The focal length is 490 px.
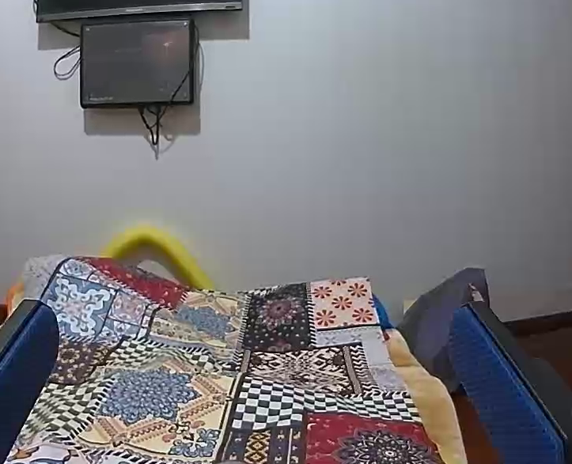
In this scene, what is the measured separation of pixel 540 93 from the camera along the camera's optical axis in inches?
66.31

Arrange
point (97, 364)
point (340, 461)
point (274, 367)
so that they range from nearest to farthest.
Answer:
point (340, 461) < point (97, 364) < point (274, 367)

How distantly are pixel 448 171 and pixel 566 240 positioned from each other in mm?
680

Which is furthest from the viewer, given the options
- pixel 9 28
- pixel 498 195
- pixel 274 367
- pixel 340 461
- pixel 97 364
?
pixel 498 195

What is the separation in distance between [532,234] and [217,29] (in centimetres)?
145.9

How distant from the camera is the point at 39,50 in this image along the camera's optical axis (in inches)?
58.98

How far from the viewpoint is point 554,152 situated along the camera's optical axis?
68.89 inches

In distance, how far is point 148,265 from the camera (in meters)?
1.683

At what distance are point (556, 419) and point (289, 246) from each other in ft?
5.443

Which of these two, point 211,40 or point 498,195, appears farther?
point 498,195

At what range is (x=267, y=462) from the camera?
19.39 inches

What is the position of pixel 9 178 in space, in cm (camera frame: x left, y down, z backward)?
(102.1, -17.9, -160.1)

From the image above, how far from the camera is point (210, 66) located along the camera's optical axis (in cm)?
156.8

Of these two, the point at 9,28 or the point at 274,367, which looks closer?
the point at 274,367

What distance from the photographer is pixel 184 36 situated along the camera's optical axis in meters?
1.471

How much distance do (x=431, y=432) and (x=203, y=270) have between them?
1.205 metres

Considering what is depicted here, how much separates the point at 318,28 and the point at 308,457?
1421 mm

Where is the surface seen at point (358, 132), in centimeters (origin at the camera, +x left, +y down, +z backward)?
(-25.5, -34.2, -166.3)

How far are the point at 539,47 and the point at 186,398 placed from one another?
1786mm

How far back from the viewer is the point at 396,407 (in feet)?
2.151

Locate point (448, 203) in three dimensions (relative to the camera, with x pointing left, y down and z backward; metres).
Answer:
(-0.610, -0.096, -1.758)

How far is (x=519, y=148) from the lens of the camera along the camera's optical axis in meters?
1.731

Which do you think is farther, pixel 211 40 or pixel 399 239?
pixel 399 239
